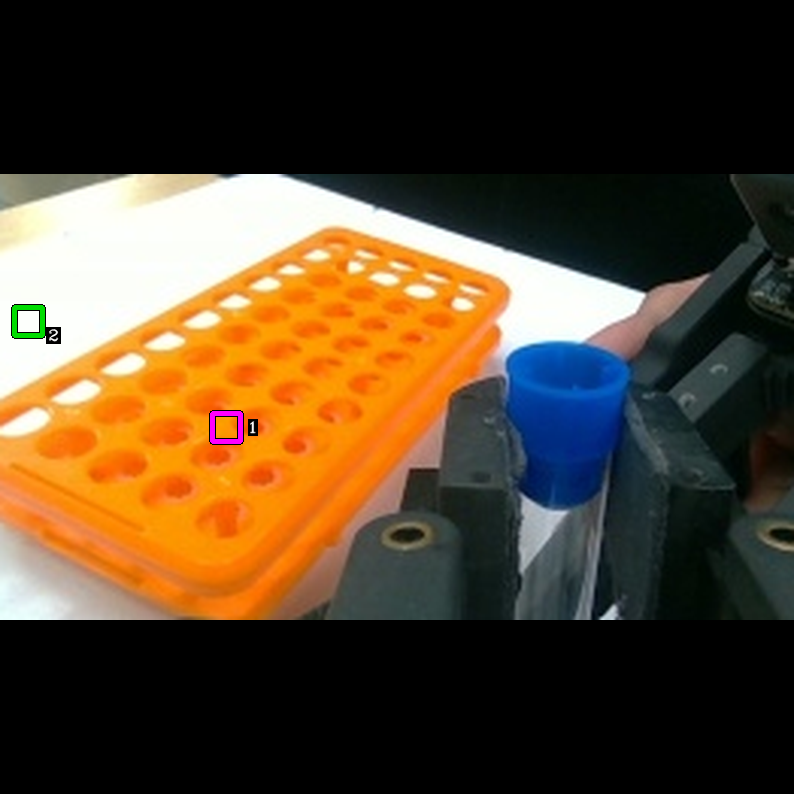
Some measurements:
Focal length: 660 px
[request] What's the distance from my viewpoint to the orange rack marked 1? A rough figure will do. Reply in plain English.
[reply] Around 25 centimetres.
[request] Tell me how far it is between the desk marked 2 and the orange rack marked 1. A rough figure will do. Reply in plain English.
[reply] Roughly 20 centimetres.
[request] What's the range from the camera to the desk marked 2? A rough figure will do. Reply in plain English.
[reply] Looks like 36 centimetres.
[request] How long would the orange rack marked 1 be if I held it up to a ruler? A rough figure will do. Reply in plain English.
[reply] 22 centimetres or so.
